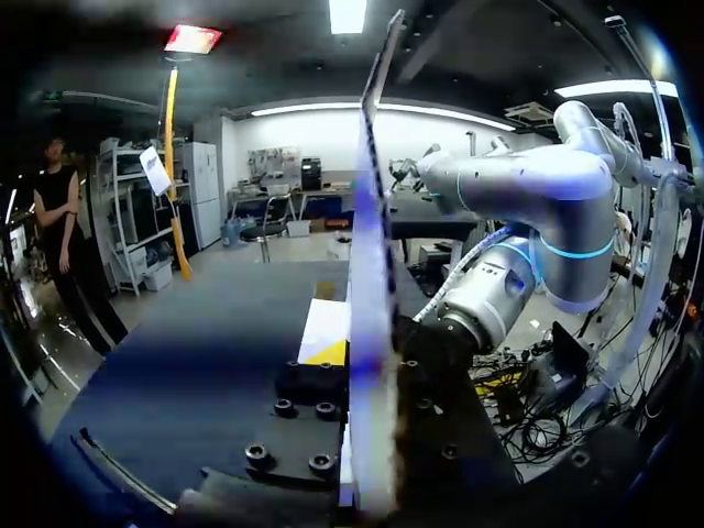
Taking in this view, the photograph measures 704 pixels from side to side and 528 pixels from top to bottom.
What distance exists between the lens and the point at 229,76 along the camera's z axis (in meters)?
2.77

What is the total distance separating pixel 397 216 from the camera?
4.701 feet

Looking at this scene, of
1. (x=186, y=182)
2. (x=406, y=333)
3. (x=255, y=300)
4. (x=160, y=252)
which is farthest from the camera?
(x=186, y=182)

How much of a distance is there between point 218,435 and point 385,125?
5.22 m

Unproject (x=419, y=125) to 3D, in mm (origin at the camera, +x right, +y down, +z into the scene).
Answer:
(1446, -2920, 4376)

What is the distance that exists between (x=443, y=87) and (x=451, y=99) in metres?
0.32

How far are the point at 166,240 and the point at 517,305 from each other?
3.81 metres

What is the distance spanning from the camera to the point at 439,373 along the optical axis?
0.615 ft

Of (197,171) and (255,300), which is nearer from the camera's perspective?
(255,300)

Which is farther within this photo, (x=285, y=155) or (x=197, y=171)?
(x=285, y=155)

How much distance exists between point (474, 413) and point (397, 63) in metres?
4.71

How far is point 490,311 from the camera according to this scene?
0.717 ft

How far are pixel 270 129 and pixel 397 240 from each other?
4.40 metres

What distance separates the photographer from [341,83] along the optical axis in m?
3.68

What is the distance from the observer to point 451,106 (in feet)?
12.73

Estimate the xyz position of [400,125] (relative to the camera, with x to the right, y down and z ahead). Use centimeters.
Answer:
(101.3, -285.9, 435.8)

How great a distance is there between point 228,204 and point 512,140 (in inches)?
276.58

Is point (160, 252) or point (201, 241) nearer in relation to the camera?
point (160, 252)

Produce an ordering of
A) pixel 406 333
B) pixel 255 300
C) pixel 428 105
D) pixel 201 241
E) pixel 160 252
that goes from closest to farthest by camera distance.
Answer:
1. pixel 406 333
2. pixel 255 300
3. pixel 160 252
4. pixel 201 241
5. pixel 428 105

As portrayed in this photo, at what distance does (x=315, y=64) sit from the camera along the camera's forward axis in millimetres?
3146

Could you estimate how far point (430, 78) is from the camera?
360.8 centimetres

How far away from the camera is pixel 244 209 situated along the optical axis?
4.24 m

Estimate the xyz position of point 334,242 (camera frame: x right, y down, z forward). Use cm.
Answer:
(-20.1, -17.1, 246.5)
